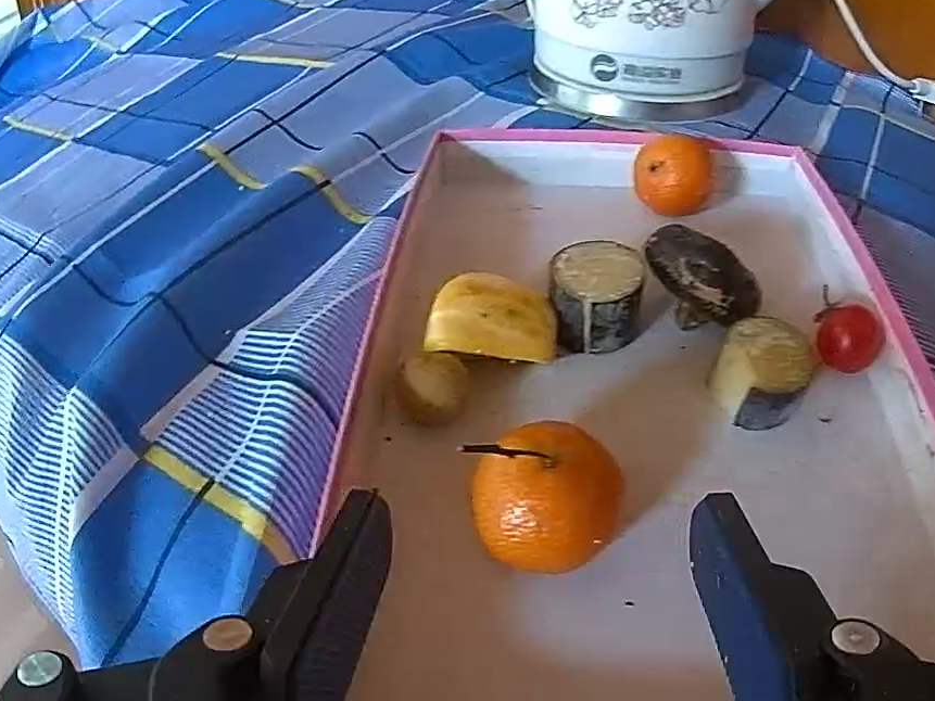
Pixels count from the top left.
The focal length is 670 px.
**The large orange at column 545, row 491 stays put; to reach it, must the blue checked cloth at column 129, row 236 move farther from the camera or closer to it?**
Closer.

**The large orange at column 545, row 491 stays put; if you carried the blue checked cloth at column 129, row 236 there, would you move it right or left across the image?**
Right.

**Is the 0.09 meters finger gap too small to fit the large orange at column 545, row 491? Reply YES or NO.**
NO.

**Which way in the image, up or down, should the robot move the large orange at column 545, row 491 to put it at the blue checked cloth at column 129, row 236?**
Up.

